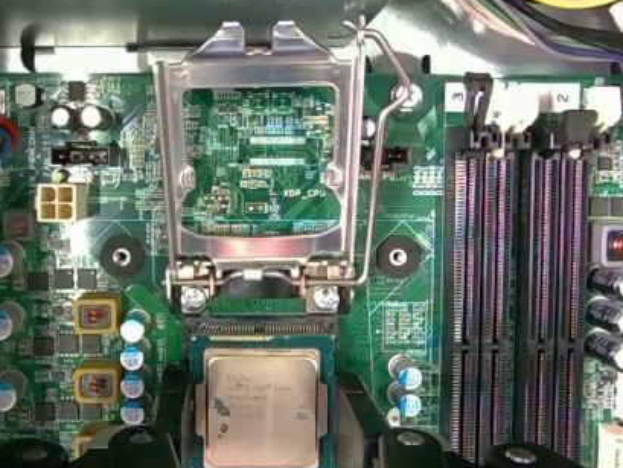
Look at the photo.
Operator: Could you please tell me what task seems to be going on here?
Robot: Handling a processor at a motherboard socket
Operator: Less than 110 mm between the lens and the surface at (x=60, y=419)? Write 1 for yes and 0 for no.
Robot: 0
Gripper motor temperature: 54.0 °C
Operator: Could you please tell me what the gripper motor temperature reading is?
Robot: 54.0 °C
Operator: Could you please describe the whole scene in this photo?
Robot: A green circuit board fills most of the view, with an open silver metal frame and lever near the middle and a square processor held between dark gripper fingers below it. Long dark slots stand on the right, while capacitors and other small components line the left. Some coloured cables are visible at the top right.
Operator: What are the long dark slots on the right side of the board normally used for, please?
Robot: Holding memory (RAM) modules
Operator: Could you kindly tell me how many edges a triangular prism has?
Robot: Nine edges
